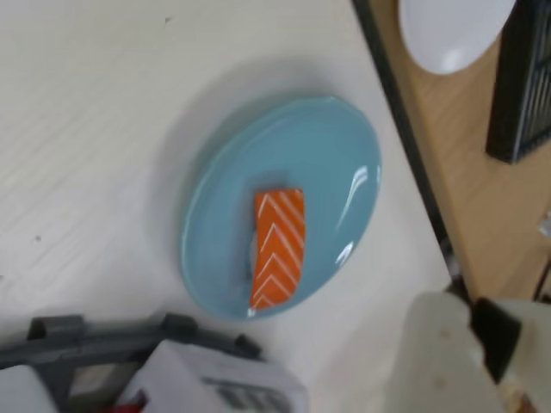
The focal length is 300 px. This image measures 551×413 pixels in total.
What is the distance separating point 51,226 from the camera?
10.1cm

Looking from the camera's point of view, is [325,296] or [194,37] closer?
[194,37]

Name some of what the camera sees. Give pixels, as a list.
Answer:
- blue dish (331,142)
- sushi (277,249)

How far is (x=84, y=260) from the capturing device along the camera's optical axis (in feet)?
0.360

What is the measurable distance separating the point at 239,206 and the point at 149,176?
0.038m

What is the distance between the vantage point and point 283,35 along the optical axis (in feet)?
0.413

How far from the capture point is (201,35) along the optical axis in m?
0.109

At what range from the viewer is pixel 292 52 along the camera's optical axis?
5.13 inches

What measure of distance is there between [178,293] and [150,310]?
0.014 metres

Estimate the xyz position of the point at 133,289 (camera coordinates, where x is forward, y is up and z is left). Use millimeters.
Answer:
(123, -26, 49)

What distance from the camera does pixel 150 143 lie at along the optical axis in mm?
111

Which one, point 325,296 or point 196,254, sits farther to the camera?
point 325,296

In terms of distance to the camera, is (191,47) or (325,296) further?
(325,296)

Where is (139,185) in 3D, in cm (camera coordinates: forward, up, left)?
(11.3, 1.5, 4.2)

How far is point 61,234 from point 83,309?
3.1 centimetres

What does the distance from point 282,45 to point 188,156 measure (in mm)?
62

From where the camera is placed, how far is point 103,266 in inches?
4.48

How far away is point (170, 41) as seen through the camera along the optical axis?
0.105 m
